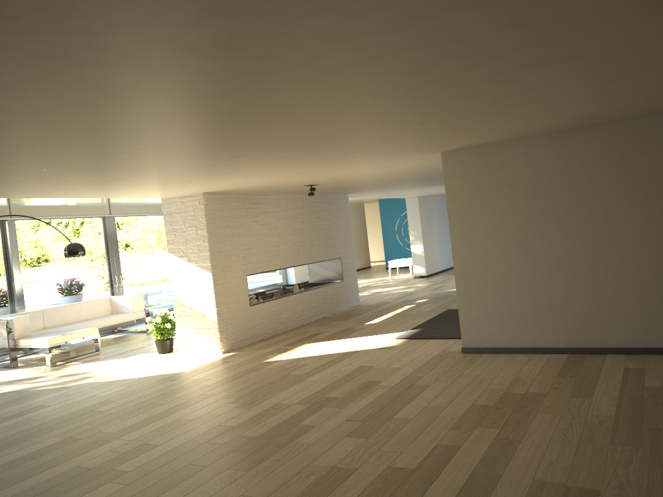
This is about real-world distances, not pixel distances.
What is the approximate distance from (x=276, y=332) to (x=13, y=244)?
14.8ft

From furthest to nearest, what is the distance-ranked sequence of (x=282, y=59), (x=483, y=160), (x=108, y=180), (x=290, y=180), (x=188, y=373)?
(x=290, y=180) → (x=188, y=373) → (x=483, y=160) → (x=108, y=180) → (x=282, y=59)

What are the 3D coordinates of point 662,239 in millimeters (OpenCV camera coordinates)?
(2688, -11, 4659)

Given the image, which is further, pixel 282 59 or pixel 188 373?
pixel 188 373

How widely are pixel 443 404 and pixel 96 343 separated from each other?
5.60 m

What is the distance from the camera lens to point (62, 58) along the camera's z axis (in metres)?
1.88

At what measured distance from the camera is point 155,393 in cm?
533

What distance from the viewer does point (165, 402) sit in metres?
4.97

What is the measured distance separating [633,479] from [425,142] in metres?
2.90

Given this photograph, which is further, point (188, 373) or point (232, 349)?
point (232, 349)

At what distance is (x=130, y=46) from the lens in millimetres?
1838

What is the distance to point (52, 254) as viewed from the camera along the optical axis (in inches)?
377

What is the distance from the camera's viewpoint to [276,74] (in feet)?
7.66

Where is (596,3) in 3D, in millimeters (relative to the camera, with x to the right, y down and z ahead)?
(890, -798, 1927)

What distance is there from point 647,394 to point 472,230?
6.94ft

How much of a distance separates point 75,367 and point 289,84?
5.94 m

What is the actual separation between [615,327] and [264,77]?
3935 millimetres

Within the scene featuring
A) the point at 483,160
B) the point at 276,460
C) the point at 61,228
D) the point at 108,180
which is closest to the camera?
the point at 276,460

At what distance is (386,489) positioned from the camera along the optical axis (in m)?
2.83

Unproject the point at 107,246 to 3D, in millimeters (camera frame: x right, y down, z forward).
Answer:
(-4092, 94, 10503)

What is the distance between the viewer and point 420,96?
3032 millimetres

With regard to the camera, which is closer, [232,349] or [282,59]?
[282,59]

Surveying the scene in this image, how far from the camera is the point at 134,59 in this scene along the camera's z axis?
196cm
